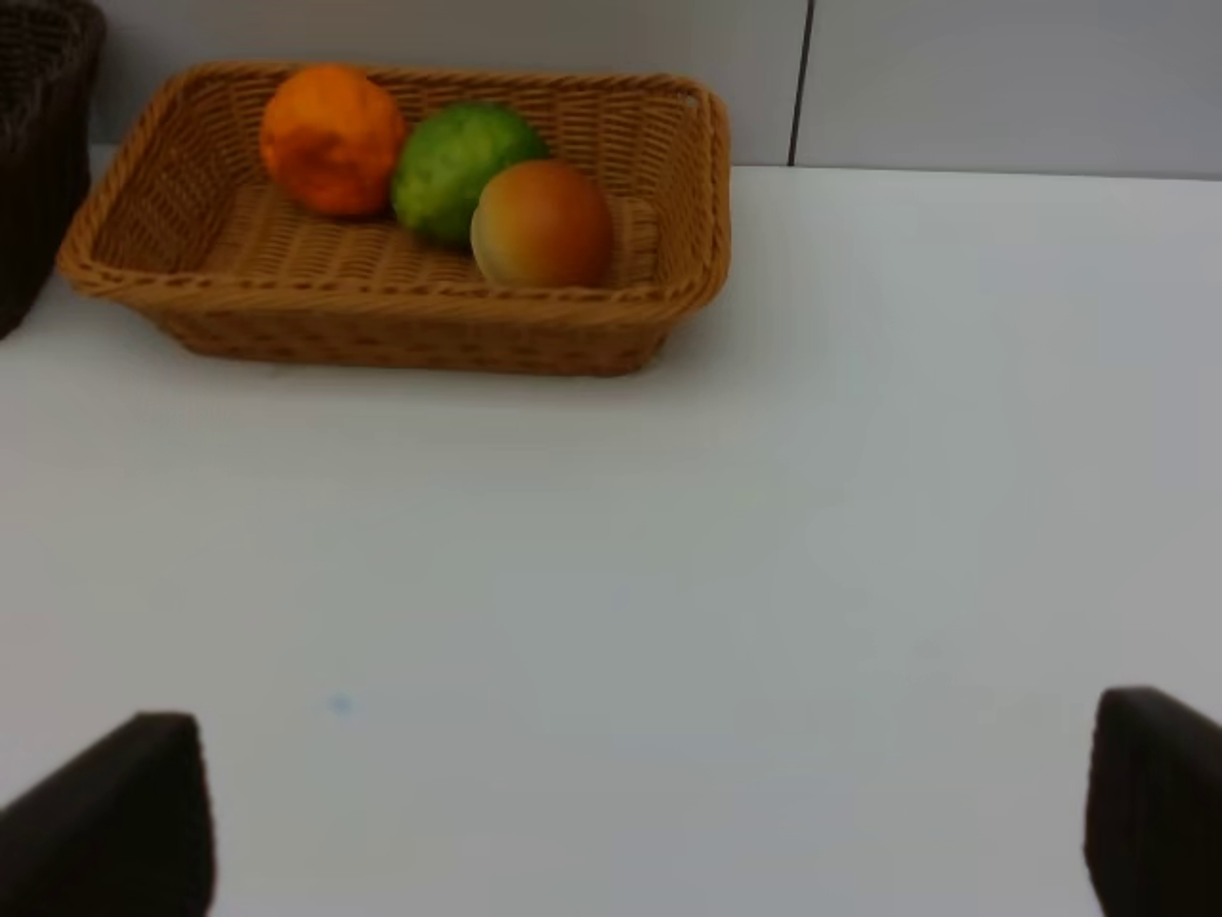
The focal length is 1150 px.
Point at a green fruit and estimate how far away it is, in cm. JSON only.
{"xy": [464, 167], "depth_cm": 56.4}
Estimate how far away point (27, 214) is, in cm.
55.6
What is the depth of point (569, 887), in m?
0.386
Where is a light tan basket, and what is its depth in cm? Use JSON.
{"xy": [401, 329], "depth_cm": 52.3}
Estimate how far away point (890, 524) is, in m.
0.495
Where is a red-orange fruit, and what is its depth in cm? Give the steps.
Pixel: (547, 224)
Opposite edges: (472, 223), (611, 223)
Size in pixels = 611 - 472 = 139 px
Real size ≈ 6.7 cm
Depth = focal length · real size / size in pixels = 1150 · 6.7 / 139 = 55.4 cm
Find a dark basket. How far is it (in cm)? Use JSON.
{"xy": [39, 155], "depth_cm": 54.4}
